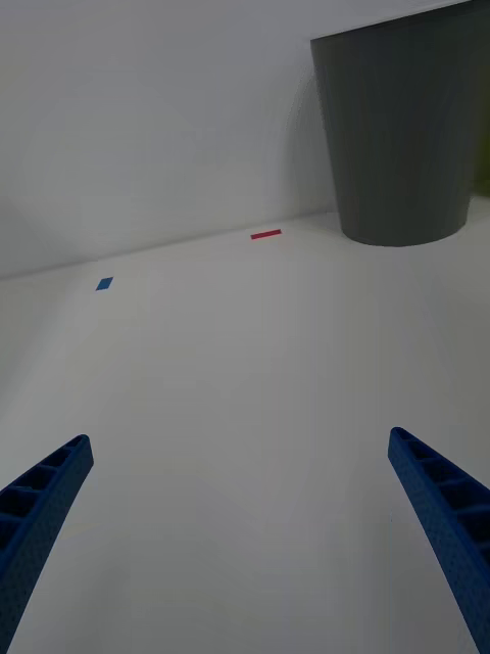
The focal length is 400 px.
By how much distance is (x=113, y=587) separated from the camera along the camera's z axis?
218 mm

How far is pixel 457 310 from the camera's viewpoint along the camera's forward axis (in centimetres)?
36.2

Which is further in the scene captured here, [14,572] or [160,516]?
[160,516]

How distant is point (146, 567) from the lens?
0.22 metres

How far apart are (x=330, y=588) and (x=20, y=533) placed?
156mm

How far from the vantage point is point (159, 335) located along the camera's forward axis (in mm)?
429

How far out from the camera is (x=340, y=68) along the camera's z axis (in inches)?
15.35

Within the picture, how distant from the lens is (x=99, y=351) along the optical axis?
1.396ft

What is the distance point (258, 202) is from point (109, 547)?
52.5 cm

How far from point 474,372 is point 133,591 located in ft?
0.88

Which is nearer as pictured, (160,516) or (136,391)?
(160,516)

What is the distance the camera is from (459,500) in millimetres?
114

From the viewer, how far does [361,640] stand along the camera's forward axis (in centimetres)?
17.8

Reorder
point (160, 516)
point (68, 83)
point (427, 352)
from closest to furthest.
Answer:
1. point (160, 516)
2. point (427, 352)
3. point (68, 83)

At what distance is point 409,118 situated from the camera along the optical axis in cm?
39.2

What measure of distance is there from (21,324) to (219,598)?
0.44m

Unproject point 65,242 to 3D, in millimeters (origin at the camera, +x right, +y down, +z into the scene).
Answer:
(-287, -140, 645)

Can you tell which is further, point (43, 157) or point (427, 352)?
point (43, 157)

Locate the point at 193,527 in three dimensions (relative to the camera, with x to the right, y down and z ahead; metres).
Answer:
(-0.030, 0.118, 0.237)

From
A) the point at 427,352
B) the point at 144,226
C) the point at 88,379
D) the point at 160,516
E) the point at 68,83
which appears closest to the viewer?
the point at 160,516

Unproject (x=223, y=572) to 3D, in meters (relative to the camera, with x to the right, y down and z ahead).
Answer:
(-0.011, 0.130, 0.213)

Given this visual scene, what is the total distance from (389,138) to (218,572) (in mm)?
413

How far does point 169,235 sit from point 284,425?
0.45 metres
